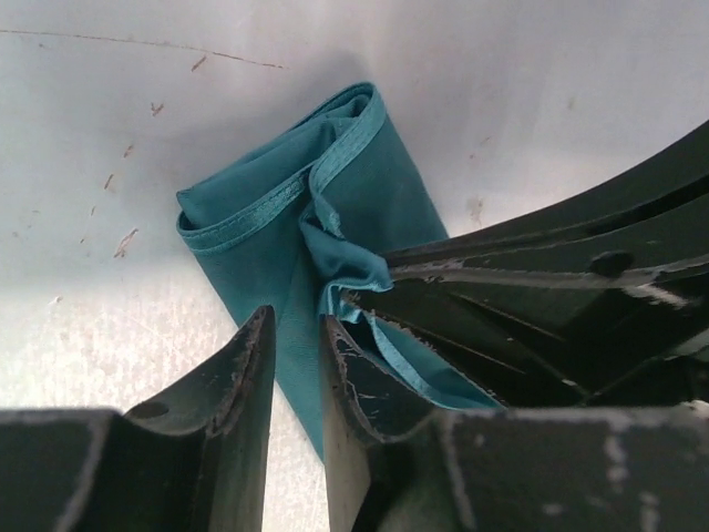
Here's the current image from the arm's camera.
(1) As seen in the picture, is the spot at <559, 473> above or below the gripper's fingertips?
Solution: below
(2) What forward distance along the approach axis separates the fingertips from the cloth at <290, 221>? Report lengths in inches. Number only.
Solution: 1.3
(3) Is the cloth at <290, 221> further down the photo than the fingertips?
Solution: no
